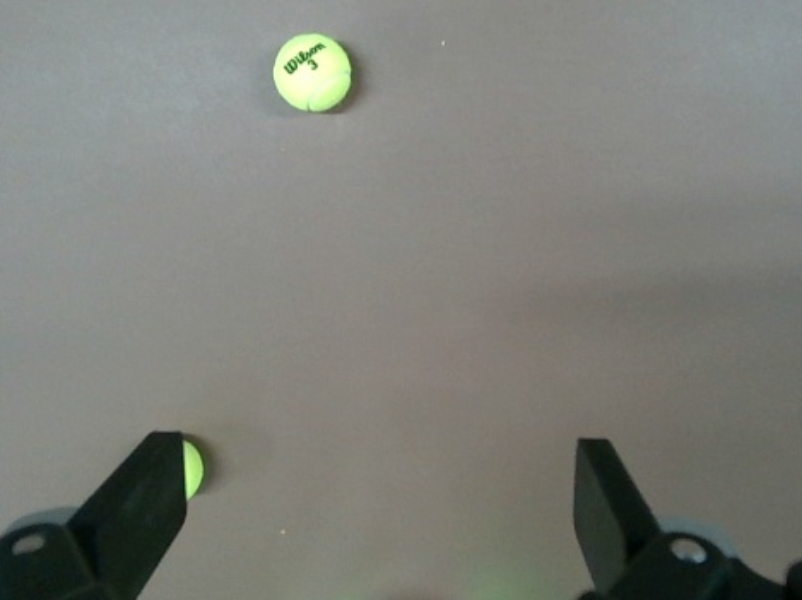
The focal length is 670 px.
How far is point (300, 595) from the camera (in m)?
0.714
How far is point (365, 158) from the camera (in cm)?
64.4
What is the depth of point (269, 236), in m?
0.657
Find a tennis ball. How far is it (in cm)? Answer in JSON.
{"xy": [312, 70], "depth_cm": 57.3}
